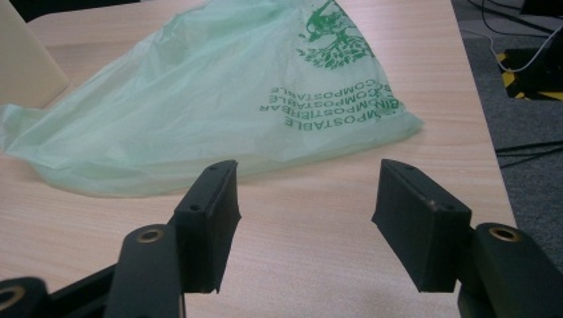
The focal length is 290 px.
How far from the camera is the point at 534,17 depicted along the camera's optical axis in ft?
4.607

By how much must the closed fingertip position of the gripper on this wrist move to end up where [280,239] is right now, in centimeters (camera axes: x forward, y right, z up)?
(5.0, -0.9, -3.8)

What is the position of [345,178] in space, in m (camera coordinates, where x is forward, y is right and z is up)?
(0.182, 0.041, -0.012)

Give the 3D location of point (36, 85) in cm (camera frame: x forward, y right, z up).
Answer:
(31.5, -26.9, 8.2)

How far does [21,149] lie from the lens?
0.846ft

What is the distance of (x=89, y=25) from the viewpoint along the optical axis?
516 millimetres

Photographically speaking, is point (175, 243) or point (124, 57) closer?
point (175, 243)

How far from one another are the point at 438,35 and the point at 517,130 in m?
0.999

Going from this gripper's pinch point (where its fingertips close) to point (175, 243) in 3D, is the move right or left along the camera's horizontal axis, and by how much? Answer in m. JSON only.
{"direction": "left", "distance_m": 0.032}

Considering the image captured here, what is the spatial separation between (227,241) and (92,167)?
18.8cm

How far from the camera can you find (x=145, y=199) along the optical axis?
0.659 feet

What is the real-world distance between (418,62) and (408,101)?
5.6cm

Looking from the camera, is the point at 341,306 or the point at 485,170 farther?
the point at 485,170

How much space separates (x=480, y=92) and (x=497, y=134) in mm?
247

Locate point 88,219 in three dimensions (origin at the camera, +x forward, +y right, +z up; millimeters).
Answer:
(198, -133, -42)

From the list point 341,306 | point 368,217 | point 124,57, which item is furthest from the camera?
point 124,57

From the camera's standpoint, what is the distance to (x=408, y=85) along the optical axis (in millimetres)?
232

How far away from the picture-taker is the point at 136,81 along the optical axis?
1.003 feet

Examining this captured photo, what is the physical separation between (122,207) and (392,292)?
0.177 m

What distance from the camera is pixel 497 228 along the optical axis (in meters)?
0.067

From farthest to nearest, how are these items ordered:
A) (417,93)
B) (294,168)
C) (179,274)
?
(417,93) → (294,168) → (179,274)

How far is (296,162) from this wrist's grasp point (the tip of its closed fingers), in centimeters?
8.7

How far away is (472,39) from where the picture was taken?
142.3 centimetres

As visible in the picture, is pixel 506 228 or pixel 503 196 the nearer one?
pixel 506 228

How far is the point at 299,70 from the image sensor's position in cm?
27.0

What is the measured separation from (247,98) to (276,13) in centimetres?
15.5

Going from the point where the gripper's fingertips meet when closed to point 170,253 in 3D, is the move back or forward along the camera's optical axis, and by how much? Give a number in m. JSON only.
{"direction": "back", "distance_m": 0.052}
